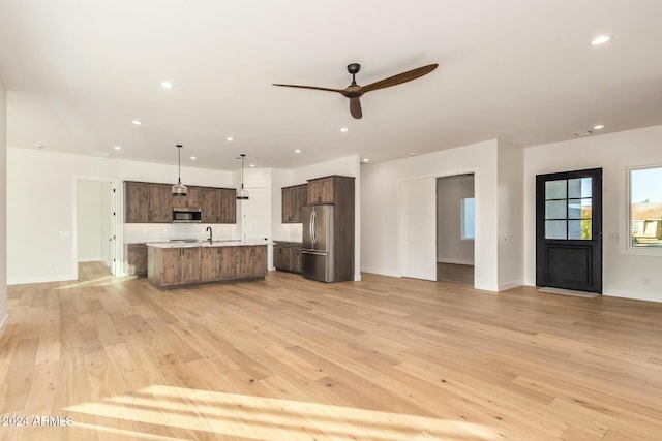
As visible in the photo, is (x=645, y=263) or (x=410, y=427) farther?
(x=645, y=263)

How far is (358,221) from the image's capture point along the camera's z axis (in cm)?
805

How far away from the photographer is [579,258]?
6.58 m

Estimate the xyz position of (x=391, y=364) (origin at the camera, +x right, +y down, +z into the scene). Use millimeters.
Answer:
(554, 1317, 3158)

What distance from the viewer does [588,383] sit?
2.77 metres

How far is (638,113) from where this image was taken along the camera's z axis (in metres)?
5.09

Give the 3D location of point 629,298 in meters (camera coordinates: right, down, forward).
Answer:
(5.20, 1.37, 6.00)

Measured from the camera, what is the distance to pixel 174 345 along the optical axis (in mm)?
3615

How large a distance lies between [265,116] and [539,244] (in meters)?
5.95

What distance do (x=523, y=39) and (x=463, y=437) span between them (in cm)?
319

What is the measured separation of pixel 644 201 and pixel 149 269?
958 cm

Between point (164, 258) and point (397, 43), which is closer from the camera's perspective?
point (397, 43)

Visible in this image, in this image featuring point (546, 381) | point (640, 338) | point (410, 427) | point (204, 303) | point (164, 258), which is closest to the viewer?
point (410, 427)

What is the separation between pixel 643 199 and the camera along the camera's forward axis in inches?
235

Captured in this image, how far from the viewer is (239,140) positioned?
663 centimetres

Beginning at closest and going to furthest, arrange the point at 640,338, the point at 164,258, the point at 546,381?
the point at 546,381, the point at 640,338, the point at 164,258

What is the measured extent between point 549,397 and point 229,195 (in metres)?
8.95

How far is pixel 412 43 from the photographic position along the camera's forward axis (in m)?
3.11

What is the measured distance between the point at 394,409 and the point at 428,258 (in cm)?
583

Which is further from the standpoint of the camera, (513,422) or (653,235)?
(653,235)

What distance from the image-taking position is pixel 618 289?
6.22 metres

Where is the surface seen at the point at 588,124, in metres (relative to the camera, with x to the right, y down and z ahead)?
(4.19, -1.57, 5.61)

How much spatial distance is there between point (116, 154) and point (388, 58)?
711 centimetres
